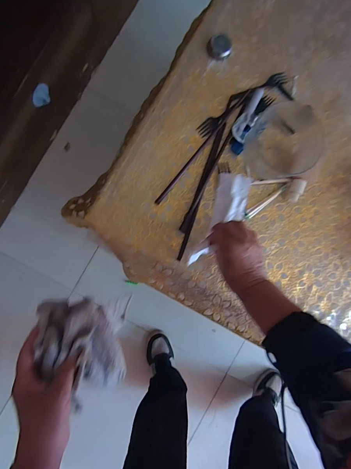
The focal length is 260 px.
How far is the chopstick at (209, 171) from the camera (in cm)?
43.7
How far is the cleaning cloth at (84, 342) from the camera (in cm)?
31.9
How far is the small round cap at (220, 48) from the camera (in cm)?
43.7
